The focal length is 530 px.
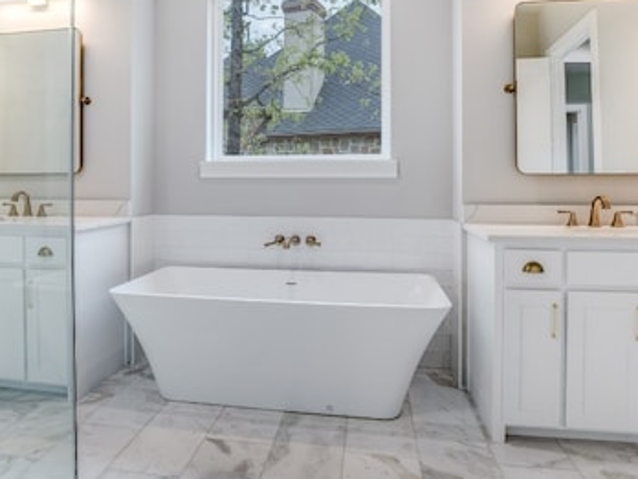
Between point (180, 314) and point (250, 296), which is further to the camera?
point (250, 296)

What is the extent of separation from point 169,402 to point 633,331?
212cm

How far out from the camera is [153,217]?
3.36 metres

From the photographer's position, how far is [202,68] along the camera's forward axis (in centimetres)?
327

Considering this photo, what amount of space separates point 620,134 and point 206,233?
237 cm

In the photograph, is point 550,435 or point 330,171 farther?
point 330,171

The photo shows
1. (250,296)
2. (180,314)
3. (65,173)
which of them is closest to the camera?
(65,173)

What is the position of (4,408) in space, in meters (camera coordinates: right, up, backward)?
(-0.97, -0.51, -1.61)

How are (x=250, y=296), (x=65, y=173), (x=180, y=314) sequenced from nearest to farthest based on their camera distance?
(x=65, y=173) → (x=180, y=314) → (x=250, y=296)

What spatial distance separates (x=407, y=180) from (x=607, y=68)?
117 centimetres

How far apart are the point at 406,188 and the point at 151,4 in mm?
1992

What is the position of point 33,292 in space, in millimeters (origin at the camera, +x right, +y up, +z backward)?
(-886, -162, -1603)

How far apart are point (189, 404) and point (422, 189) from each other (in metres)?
1.77

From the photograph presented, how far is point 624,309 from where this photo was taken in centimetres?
233

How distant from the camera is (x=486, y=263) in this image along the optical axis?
99.2 inches

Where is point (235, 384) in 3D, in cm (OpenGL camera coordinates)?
(-41, -69, -263)

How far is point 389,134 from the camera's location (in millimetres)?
3248

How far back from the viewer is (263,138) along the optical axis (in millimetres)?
3405

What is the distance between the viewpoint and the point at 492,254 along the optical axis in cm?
241

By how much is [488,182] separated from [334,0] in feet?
4.88

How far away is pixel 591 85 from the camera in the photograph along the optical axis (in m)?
2.84

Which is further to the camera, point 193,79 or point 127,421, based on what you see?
point 193,79

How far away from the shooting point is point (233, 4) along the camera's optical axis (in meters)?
3.34
